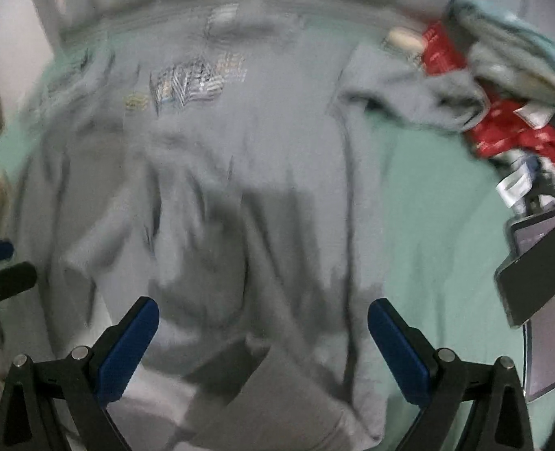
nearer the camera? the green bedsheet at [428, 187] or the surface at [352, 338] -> the surface at [352, 338]
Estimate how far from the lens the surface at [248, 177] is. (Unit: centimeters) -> 23 cm
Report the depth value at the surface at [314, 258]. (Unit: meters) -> 0.19 m
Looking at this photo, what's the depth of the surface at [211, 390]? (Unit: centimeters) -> 15 cm
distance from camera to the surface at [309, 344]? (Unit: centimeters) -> 16 cm
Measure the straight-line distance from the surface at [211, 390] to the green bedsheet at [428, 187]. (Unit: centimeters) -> 28 cm
